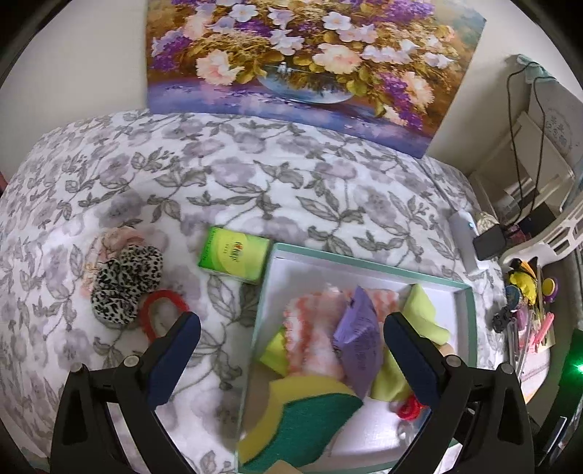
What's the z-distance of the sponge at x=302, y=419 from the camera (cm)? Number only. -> 12
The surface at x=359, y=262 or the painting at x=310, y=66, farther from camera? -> painting at x=310, y=66
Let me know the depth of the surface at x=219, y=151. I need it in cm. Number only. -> 30
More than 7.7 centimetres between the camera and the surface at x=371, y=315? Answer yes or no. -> Yes.
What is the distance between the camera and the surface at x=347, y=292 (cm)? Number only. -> 24
